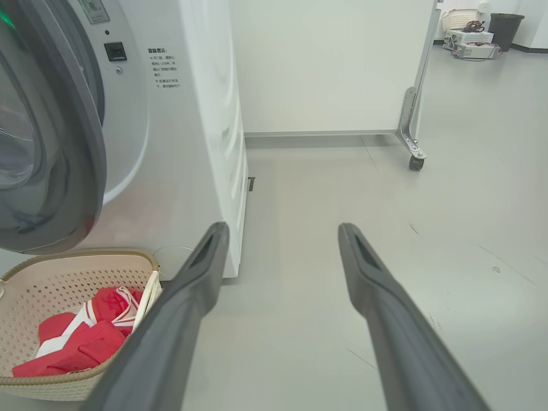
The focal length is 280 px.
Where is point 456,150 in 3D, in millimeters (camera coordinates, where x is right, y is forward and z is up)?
(665, 1022, 201)

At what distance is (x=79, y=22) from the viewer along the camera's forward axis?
0.29 m

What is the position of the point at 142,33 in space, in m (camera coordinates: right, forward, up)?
(-0.137, 0.285, 0.179)

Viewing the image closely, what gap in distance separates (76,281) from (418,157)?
959 millimetres

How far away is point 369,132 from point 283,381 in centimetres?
85.9

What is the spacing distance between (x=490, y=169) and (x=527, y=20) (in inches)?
101.04

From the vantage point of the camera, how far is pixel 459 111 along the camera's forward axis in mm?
1323

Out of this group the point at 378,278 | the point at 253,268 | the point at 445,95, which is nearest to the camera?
the point at 378,278

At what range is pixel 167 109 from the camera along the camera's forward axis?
1.108 feet

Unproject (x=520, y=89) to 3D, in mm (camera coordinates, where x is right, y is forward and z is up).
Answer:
(1428, 1584, 673)

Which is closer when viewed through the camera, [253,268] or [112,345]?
[112,345]

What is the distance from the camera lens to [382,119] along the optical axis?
3.237 ft

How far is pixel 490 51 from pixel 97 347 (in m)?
3.13

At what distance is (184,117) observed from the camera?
1.134ft

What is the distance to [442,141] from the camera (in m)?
1.08

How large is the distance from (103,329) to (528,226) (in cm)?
95.8

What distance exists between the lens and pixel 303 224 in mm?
734

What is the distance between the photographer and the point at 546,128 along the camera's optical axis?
1155 millimetres

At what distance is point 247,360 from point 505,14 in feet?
10.91

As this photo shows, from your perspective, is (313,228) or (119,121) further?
(313,228)

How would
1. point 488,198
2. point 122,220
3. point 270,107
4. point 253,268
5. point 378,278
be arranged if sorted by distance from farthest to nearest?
point 270,107, point 488,198, point 253,268, point 122,220, point 378,278

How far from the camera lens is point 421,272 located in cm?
60.8

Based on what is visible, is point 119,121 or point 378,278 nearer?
point 378,278
